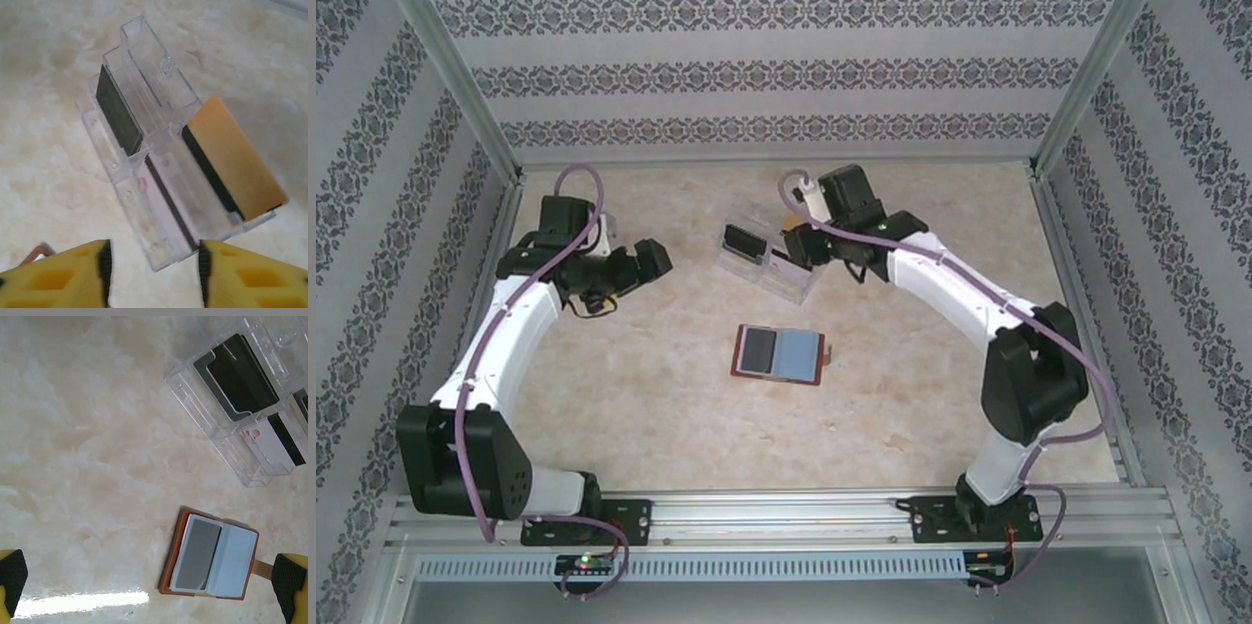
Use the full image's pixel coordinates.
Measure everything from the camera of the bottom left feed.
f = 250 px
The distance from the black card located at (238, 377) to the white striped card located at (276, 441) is 10.0 cm.
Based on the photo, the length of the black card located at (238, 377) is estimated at 8.7 cm.
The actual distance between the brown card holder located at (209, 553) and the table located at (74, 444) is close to 21.7 cm.
